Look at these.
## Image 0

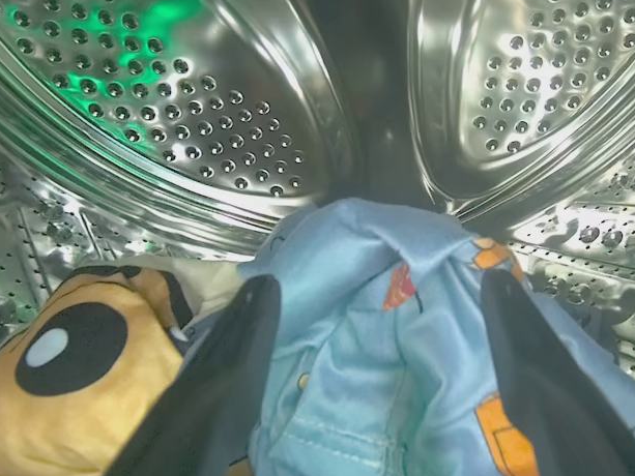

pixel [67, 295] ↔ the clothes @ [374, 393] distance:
6 inches
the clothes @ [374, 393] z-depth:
6 inches
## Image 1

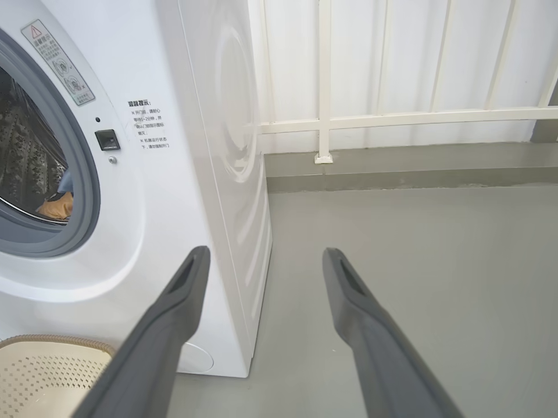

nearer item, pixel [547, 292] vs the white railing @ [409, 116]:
Pixel [547, 292]
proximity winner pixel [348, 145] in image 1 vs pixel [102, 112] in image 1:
Pixel [102, 112] in image 1
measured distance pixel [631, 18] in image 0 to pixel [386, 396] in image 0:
12 inches
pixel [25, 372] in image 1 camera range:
18 inches
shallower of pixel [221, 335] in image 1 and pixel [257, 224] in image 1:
Pixel [221, 335] in image 1
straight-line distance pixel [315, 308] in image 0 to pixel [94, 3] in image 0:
10 inches
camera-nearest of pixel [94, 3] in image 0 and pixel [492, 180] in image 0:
Pixel [94, 3] in image 0
